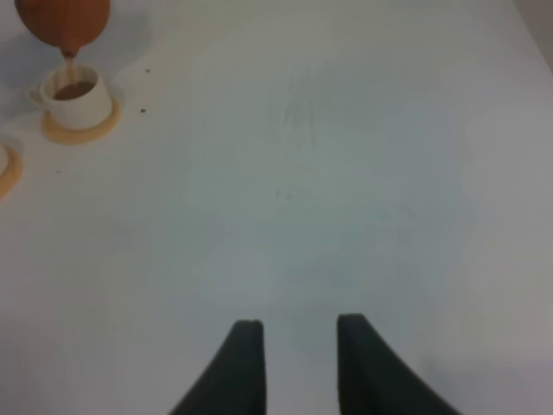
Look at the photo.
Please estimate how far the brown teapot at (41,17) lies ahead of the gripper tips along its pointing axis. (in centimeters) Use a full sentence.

The forward distance from the fingertips along the tool axis to the brown teapot at (41,17) is 37.4 cm.

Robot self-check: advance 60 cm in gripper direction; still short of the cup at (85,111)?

nope

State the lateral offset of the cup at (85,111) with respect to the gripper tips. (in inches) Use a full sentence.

Compared with the fingertips, the cup at (85,111) sits off to the side by 7.0 in left.

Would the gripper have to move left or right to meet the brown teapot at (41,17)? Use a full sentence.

Aligning the TCP with the brown teapot at (41,17) requires a shift to the left.

